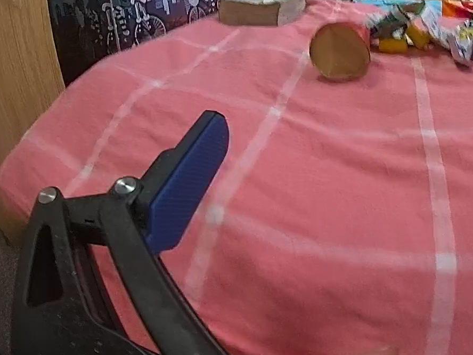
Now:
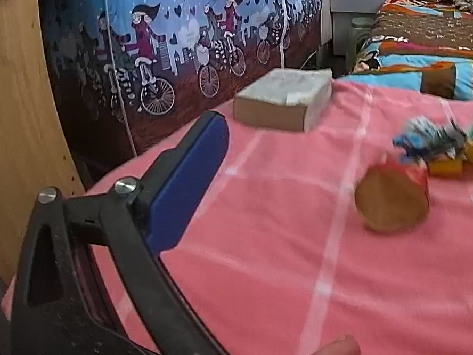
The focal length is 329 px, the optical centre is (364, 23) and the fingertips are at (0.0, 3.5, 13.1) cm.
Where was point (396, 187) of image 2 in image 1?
[343, 41]
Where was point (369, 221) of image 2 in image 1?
[321, 71]
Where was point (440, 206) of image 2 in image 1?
[382, 67]
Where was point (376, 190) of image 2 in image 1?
[327, 44]
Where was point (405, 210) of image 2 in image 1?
[350, 61]
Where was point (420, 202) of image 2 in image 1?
[362, 55]
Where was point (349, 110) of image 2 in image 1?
[318, 15]
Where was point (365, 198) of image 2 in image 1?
[318, 52]
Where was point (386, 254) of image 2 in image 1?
[332, 96]
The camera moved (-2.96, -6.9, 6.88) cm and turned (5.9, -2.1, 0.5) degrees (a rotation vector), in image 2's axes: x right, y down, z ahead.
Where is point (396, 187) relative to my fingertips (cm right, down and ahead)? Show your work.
Same point in image 1: (343, 41)
Lens distortion: too large to triangulate
Depth by eye ≈ 19.8 cm
Right of the camera ≈ 2.1 cm
Down from the camera ≈ 10.9 cm
Offset = (right, down, depth) − fingertips = (2.1, 10.9, 19.8) − (0.0, 3.5, 13.1) = (2.1, 7.4, 6.7) cm
Between the fingers? no
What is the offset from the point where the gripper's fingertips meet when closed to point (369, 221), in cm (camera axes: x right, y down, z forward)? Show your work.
Same point in image 1: (321, 71)
Lens distortion: too large to triangulate
Depth by eye ≈ 19.7 cm
Right of the camera ≈ 0.4 cm
Down from the camera ≈ 13.7 cm
Offset = (right, down, depth) − fingertips = (0.4, 13.7, 19.7) − (0.0, 3.5, 13.1) = (0.4, 10.2, 6.6) cm
Between the fingers? no
